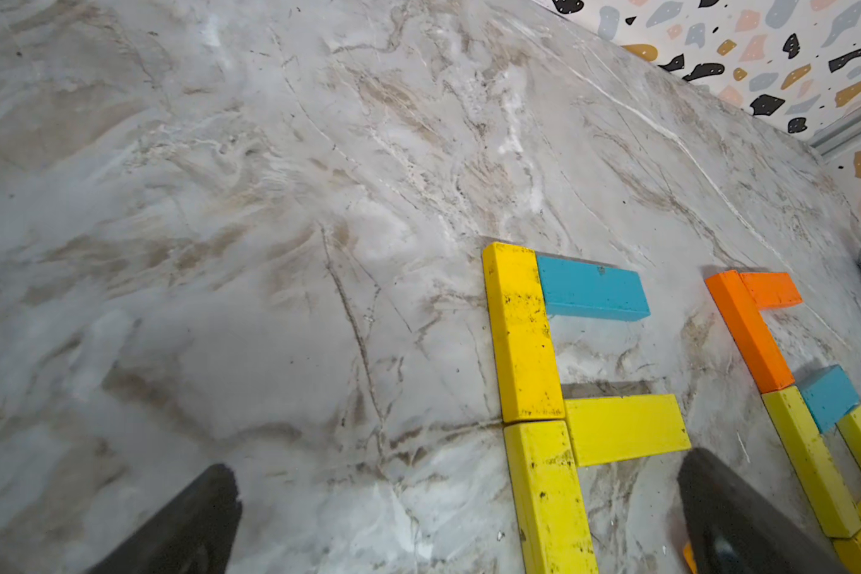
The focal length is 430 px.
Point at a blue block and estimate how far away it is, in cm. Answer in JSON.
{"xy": [586, 290], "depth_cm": 26.2}
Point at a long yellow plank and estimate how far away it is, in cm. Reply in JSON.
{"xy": [553, 521], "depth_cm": 18.6}
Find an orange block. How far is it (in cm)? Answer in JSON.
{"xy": [730, 293], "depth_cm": 34.0}
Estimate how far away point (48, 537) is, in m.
0.126
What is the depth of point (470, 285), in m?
0.240
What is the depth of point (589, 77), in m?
0.419
